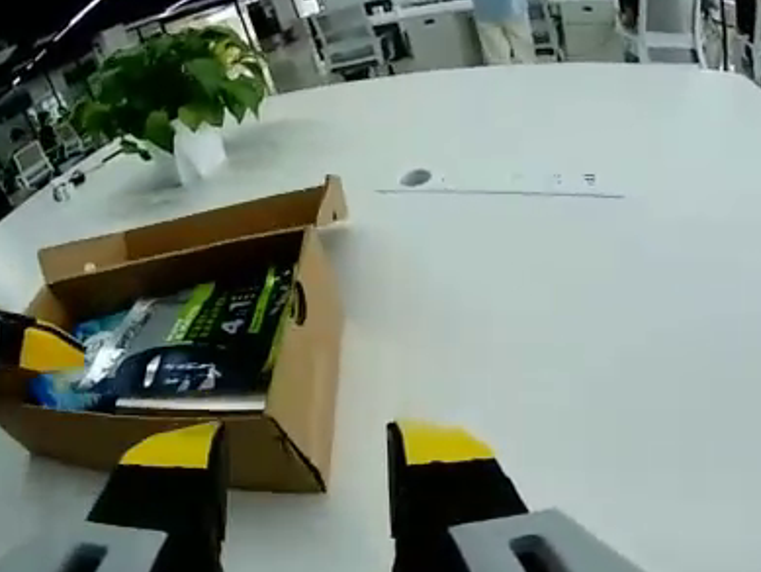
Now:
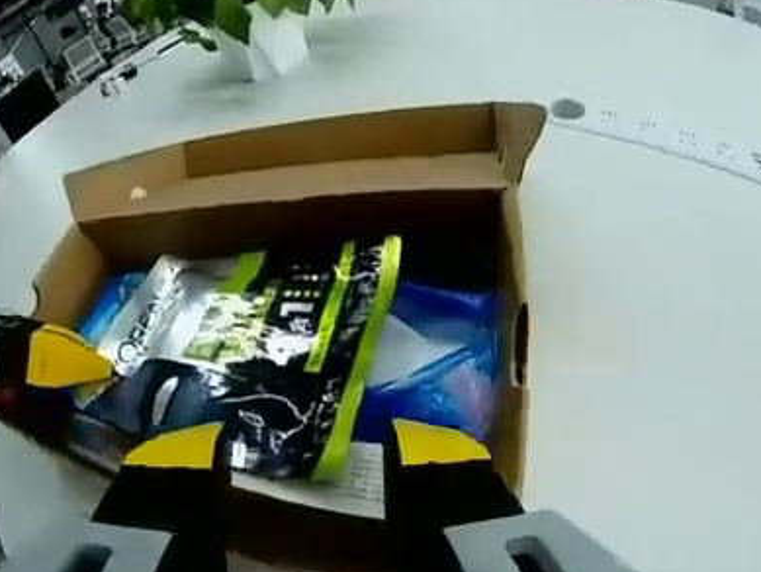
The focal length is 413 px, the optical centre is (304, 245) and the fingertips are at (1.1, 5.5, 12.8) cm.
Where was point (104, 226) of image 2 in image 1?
[68, 286]
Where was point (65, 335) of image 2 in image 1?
[52, 331]
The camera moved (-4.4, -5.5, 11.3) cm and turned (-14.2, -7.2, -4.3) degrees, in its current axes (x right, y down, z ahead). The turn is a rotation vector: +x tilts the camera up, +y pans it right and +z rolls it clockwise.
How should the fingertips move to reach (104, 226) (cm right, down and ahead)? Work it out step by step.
In image 1: (68, 286)
Lens distortion: too large to triangulate
Depth ≈ 27.0 cm
Right of the camera ≈ -14.3 cm
Down from the camera ≈ -1.4 cm
Offset = (right, down, depth) − fingertips = (-14.3, -1.4, 27.0) − (1.1, 5.5, 12.8) = (-15.4, -6.9, 14.2) cm
Between the fingers? no
